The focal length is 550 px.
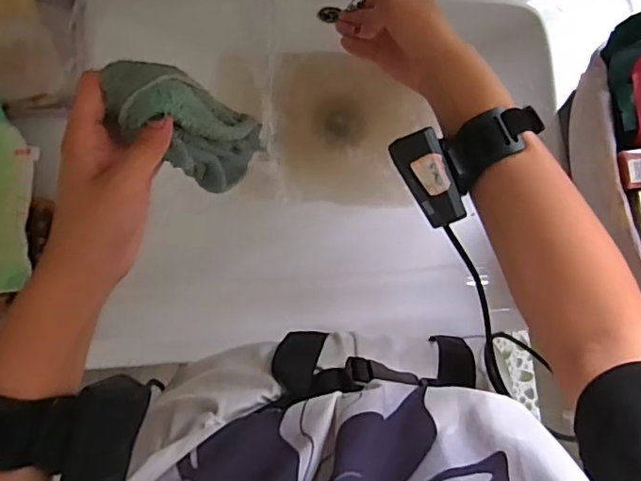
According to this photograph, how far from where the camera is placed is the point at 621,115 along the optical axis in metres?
0.369

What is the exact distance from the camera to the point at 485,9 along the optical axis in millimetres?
586

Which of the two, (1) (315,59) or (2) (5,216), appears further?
(1) (315,59)

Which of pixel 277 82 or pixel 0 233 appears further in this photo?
pixel 277 82

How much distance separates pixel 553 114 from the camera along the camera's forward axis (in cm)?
56.7

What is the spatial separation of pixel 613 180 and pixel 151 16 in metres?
0.493

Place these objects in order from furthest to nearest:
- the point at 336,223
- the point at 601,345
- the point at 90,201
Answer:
1. the point at 336,223
2. the point at 90,201
3. the point at 601,345

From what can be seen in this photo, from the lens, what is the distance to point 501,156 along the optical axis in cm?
35.9

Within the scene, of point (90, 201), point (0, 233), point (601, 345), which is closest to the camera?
point (601, 345)

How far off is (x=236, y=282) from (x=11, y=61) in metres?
0.287

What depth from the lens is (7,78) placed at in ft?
1.826

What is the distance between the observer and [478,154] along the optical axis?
0.366m

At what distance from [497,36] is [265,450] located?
0.496m

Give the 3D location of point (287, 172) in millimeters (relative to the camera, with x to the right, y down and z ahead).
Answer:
(-32, -87, 688)

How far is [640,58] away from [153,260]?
49.1 centimetres

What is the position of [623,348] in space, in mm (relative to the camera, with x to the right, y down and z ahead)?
(177, 62, 299)

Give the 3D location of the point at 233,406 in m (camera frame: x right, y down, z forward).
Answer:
(-0.052, 0.109, 0.406)

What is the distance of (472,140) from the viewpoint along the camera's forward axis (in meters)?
0.365

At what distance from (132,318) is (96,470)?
8.94 inches

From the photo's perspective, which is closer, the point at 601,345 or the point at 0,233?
the point at 601,345

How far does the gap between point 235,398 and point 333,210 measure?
0.307 m

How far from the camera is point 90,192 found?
0.348m

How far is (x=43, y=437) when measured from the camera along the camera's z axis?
0.360 meters
